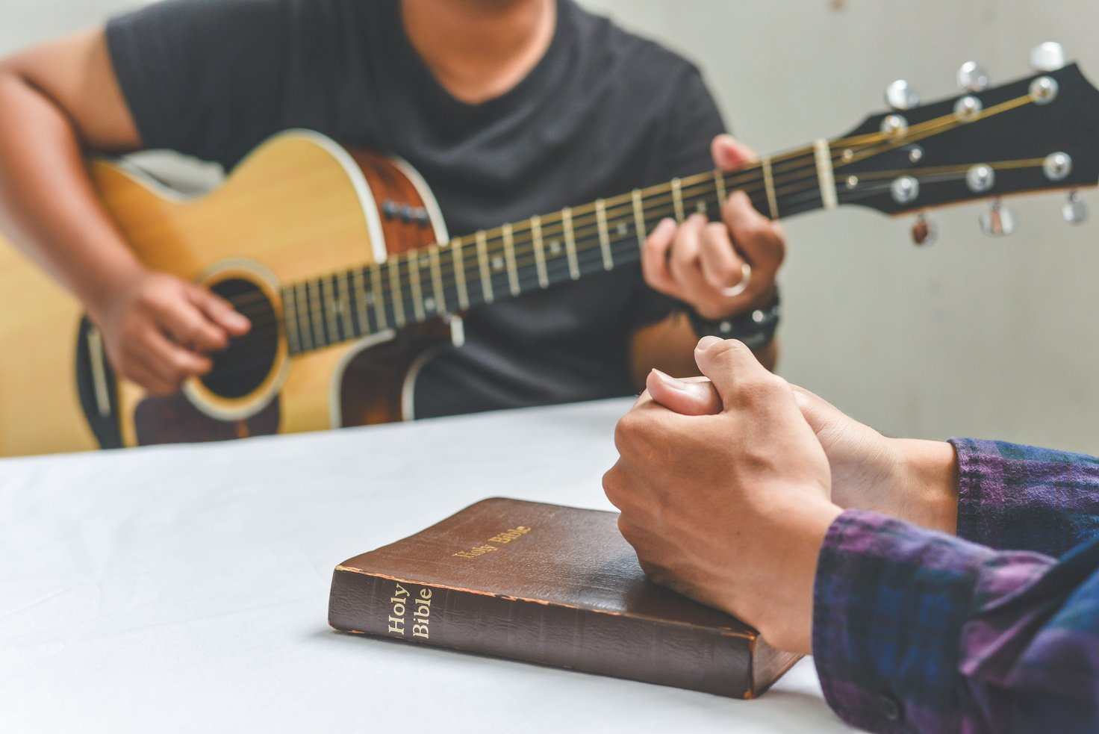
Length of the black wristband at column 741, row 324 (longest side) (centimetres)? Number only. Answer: 6.5
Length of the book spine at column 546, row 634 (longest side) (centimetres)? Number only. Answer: 19.4
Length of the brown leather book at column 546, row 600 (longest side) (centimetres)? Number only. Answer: 20.1
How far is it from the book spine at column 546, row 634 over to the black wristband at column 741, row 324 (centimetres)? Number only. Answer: 54.7
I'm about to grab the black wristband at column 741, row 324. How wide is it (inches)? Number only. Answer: 1.0
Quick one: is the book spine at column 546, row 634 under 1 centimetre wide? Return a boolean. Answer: false
